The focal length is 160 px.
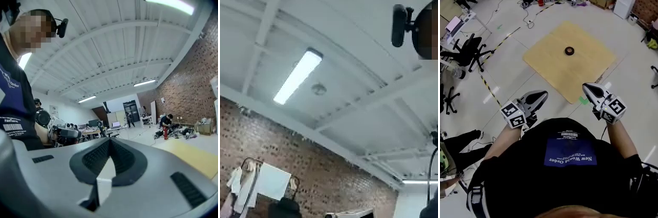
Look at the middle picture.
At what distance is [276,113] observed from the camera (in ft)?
10.185

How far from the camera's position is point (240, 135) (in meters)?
2.518

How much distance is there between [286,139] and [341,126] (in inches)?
45.13

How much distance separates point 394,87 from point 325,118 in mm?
1525

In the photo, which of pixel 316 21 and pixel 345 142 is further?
pixel 345 142

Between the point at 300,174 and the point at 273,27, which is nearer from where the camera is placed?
the point at 273,27

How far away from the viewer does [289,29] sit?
1.959 metres

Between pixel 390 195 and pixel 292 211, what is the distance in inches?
136.60

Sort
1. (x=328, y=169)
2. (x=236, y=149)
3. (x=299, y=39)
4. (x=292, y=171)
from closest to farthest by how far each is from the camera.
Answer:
(x=299, y=39) < (x=236, y=149) < (x=292, y=171) < (x=328, y=169)

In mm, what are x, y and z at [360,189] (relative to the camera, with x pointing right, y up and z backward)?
(874, -1840, -3681)

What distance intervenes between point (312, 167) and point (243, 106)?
1.860 metres

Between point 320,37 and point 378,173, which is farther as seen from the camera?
point 378,173

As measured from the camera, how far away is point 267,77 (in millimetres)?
2708

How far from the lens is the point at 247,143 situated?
100.46 inches

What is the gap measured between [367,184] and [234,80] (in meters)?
3.898

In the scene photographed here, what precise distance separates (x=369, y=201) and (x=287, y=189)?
2461 mm

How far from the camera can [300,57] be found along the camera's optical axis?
2.311 metres

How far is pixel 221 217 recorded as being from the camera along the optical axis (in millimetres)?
1496

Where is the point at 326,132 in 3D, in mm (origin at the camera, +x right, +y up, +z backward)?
(-46, -515, -3632)

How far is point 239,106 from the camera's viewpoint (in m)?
2.720

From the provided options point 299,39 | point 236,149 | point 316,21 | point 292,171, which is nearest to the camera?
point 316,21

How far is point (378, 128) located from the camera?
3172 mm

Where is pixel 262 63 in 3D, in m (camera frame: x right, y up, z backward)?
(-1.000, 0.779, -2.450)
